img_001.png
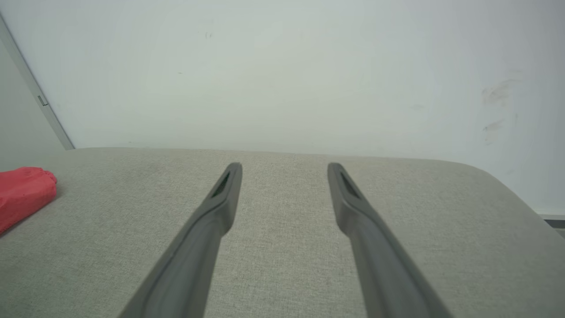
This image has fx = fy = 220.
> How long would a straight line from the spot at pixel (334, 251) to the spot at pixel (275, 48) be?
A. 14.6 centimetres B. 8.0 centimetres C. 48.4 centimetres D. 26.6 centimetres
C.
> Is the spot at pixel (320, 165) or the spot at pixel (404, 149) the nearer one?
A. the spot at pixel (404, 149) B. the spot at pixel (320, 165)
B.
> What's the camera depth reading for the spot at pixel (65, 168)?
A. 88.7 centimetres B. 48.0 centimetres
B.
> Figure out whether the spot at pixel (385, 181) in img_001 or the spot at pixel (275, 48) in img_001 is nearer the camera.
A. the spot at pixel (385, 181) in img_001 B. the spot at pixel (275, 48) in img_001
A.
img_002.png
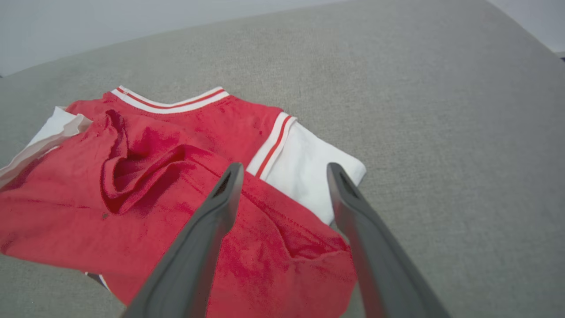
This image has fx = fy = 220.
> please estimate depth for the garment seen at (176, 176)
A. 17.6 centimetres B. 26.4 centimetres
A.
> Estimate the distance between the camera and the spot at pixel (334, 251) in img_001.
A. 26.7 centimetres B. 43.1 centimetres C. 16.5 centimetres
A.
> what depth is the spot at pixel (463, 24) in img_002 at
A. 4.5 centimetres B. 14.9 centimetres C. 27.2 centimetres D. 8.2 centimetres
C.
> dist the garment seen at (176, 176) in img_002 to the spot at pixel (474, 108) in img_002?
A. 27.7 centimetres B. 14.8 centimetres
A.
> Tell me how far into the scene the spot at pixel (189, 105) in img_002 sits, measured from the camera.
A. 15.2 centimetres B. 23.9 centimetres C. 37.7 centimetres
B.
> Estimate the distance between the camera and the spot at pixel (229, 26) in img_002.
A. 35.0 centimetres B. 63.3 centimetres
A.
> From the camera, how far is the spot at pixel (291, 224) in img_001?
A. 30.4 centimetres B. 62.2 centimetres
A.
